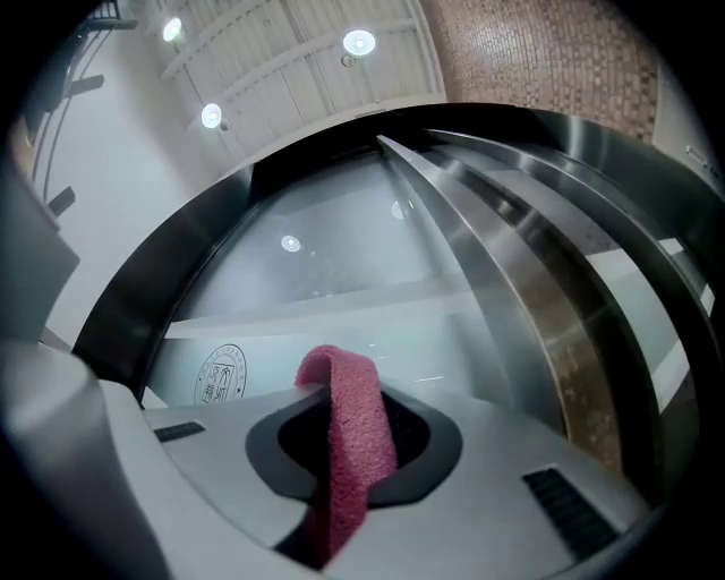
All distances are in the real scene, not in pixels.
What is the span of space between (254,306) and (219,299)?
0.15m

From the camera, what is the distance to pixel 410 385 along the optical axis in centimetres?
13.7

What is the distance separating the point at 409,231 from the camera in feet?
0.86

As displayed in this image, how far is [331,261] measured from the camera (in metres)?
0.28

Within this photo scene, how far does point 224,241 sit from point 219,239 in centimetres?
6.7

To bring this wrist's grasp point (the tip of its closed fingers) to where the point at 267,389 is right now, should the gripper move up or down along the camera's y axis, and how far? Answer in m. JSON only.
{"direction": "down", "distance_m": 0.063}

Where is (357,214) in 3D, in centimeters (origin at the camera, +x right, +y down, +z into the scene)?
(-1.0, -16.4, 35.1)

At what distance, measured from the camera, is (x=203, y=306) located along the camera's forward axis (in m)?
0.33

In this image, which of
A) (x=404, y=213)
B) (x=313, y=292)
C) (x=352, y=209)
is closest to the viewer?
(x=313, y=292)

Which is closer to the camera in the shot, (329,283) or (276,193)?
(329,283)

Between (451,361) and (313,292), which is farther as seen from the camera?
(313,292)

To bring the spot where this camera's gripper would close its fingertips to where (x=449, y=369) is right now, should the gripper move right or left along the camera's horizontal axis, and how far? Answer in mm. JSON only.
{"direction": "right", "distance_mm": 83}

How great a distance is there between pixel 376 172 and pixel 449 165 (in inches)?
9.30

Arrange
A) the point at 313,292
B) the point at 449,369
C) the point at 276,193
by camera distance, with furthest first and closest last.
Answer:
the point at 276,193 → the point at 313,292 → the point at 449,369

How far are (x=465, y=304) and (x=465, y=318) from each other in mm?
17

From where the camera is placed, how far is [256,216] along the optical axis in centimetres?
63.2

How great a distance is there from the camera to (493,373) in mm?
119

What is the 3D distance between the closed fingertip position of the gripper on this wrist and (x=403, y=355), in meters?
0.07

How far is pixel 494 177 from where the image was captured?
0.995 feet

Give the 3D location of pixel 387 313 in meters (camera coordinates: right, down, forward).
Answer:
(0.029, 0.025, 0.186)

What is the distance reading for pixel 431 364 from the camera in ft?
0.46

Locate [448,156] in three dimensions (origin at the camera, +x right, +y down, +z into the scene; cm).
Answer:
(29.9, -46.5, 46.6)

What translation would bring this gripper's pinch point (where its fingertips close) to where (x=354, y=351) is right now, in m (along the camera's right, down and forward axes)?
(-0.001, 0.011, 0.064)

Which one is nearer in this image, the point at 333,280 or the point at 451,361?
the point at 451,361

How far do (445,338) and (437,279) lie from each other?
0.07 metres

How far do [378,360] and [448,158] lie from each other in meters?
0.66

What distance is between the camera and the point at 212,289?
1.201ft
